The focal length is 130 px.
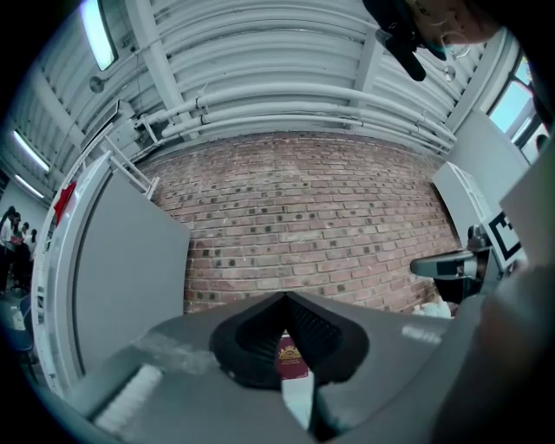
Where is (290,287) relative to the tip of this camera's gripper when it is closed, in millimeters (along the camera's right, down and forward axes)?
(42, 252, 480)

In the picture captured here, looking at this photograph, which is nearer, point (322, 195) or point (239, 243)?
point (239, 243)

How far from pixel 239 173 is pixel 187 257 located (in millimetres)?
664

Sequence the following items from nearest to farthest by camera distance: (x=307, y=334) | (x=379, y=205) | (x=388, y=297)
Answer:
(x=307, y=334)
(x=388, y=297)
(x=379, y=205)

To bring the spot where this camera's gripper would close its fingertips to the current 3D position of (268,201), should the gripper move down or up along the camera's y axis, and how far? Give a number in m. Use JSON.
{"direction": "up", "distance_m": 0.191}

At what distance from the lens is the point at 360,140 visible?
1.080 meters

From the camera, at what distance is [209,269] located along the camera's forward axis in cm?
63.3

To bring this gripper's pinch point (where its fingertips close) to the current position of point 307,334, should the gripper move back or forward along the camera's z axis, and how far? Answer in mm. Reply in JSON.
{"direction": "back", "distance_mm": 37}

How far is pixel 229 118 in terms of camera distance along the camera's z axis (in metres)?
0.927

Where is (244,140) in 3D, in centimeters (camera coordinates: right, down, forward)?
(-33.0, -80.2, 109.8)

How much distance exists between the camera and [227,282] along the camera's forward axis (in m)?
0.606

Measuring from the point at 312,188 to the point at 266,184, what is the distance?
30.5cm

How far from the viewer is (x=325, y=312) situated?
0.066m

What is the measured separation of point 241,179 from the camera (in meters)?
0.875

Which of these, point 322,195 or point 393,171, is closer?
point 322,195

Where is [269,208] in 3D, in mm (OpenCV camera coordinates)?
(-62, -92, 770)

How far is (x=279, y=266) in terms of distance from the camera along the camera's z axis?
632 mm

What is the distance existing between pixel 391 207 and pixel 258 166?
1.007 meters

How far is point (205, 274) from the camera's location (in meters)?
0.621

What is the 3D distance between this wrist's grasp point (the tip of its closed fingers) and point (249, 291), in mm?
572

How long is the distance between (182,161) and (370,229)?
5.458ft

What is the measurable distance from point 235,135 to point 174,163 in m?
0.681

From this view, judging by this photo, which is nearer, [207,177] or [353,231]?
[353,231]

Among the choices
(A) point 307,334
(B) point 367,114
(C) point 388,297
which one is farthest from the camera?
(B) point 367,114

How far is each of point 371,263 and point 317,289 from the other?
33.6 cm

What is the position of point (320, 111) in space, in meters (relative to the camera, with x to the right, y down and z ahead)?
(0.364, -1.007, 0.924)

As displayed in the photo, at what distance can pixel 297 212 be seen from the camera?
0.752m
